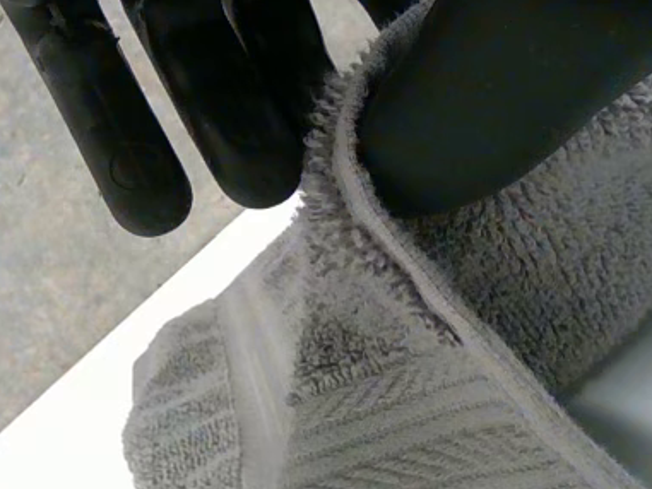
**What depth would a depth sensor at the camera report for the surface at (77, 327)?**
60.6 cm

**The surface at (190, 289) — depth?**
56.3 cm

**How big is the depth gap between the surface at (79, 267) and the surface at (124, 390)?**
12.4 cm

**Say the depth of the surface at (14, 74).**
56.2 cm

**Depth estimate for the surface at (41, 183), please.**
58.1 cm

